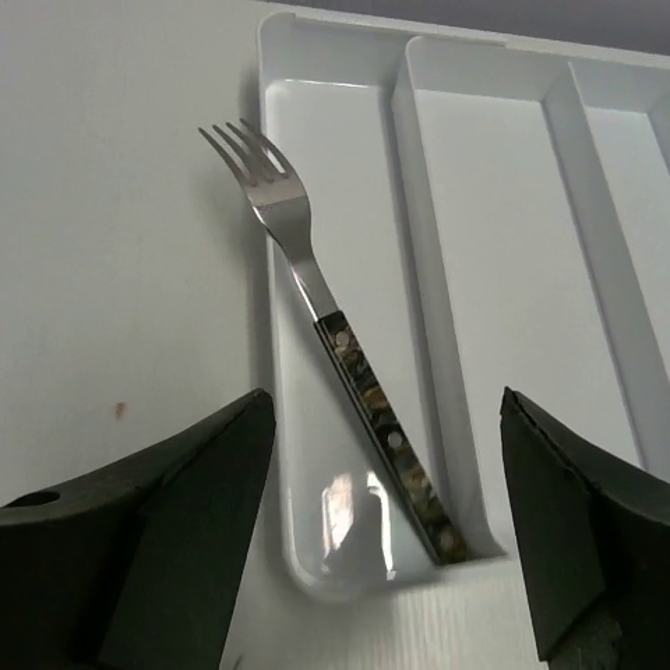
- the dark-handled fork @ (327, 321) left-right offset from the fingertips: Left: 1 in
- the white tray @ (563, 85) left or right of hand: Right
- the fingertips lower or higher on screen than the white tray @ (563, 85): Lower
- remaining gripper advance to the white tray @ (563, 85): 10 in
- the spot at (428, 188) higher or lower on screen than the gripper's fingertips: Higher
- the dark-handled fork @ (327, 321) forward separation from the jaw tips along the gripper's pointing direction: 3 in
